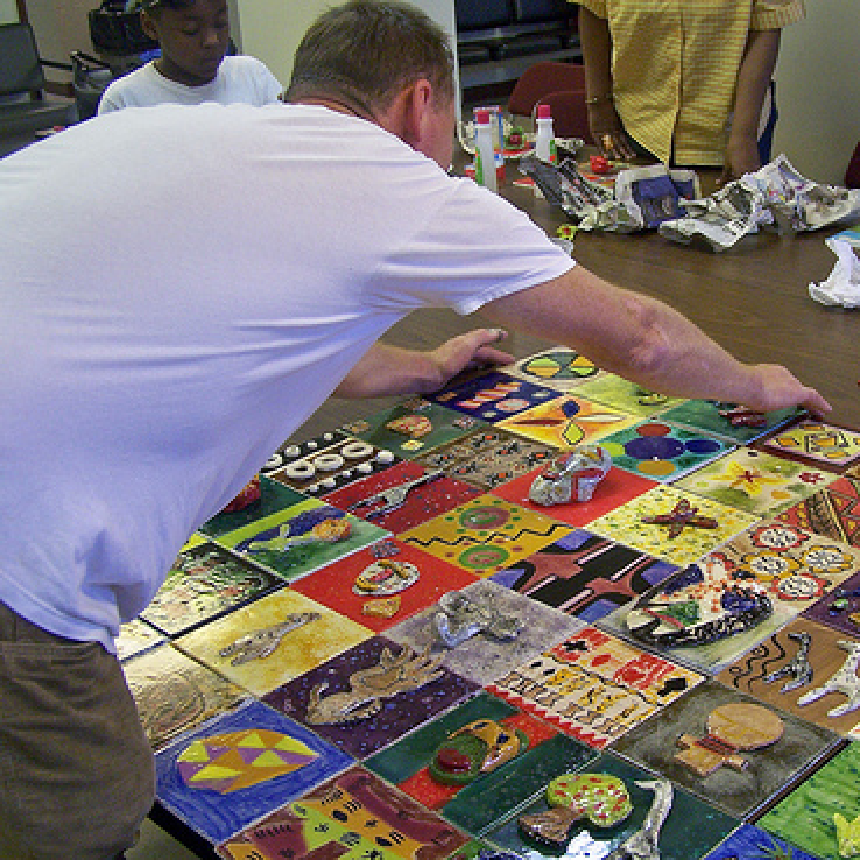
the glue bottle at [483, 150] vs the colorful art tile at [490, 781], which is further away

glue bottle

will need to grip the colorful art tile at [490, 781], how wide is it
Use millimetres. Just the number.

123

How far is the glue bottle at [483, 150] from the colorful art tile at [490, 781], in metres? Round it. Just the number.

1.79

